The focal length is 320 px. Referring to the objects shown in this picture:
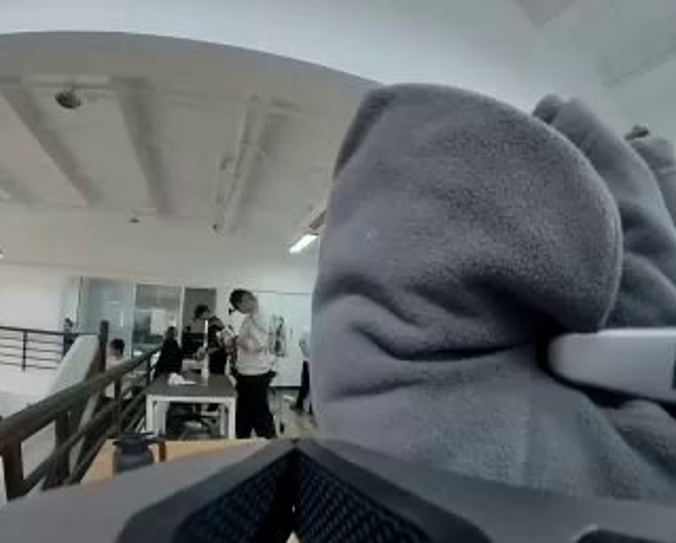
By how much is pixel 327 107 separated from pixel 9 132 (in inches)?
169.87

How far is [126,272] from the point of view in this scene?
5306mm

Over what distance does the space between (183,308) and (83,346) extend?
2.14 meters

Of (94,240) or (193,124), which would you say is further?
(94,240)

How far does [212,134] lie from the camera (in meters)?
3.39

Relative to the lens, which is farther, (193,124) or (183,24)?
(193,124)

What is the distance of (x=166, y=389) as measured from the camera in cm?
240.6

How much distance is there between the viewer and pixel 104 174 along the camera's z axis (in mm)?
4024

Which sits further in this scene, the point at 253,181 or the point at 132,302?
the point at 132,302

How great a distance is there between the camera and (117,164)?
12.472 ft

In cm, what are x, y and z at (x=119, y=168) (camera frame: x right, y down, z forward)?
(-313.8, -155.9, 391.4)

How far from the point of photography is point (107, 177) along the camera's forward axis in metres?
4.09

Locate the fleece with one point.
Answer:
(460, 304)

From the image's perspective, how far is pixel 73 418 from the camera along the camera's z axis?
11.026 feet

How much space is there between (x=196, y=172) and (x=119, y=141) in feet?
3.78

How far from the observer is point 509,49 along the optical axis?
134.4 centimetres

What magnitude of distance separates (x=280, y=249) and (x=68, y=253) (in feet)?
14.11

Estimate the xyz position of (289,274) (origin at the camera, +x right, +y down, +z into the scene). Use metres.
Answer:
(-1.033, 0.063, 6.732)
